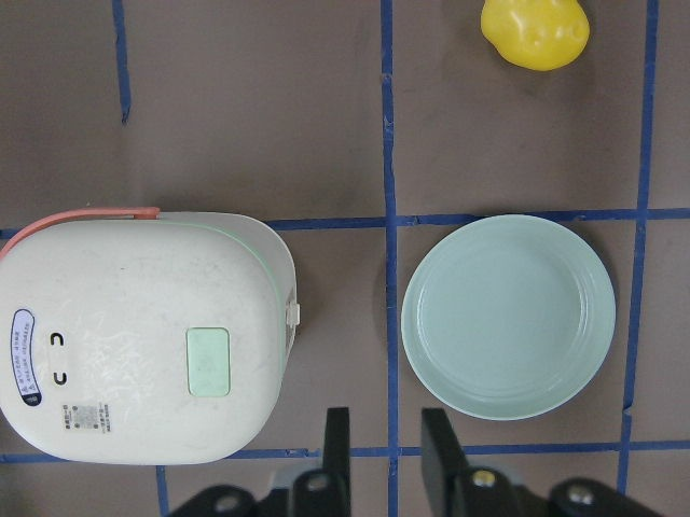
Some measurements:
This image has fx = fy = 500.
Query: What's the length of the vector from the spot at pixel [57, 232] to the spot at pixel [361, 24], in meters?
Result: 0.309 meters
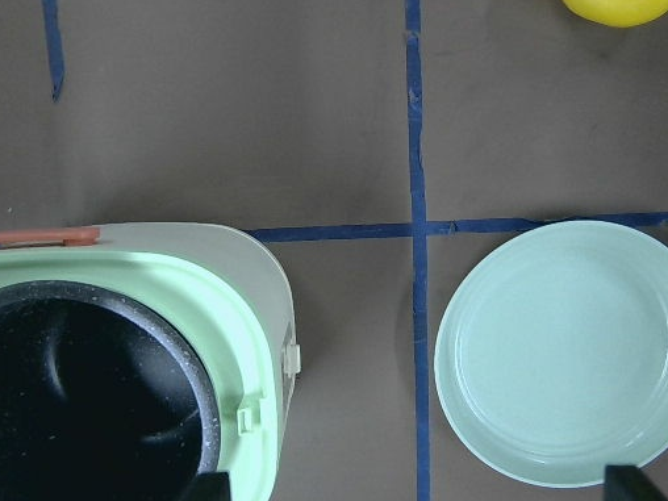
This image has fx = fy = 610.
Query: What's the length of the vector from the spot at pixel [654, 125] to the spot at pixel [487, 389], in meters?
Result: 0.225 meters
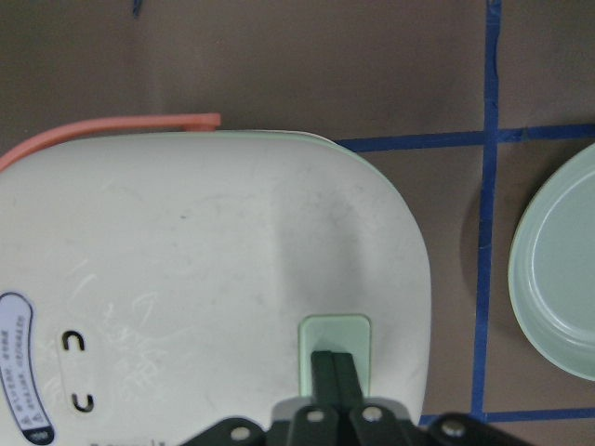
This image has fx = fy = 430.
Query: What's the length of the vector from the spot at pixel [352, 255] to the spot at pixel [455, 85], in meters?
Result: 0.214 meters
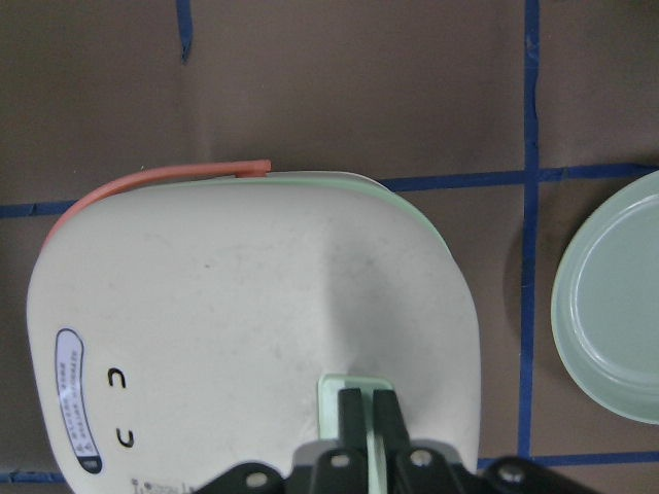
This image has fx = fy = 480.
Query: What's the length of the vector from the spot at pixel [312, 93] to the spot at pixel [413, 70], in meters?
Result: 0.074 meters
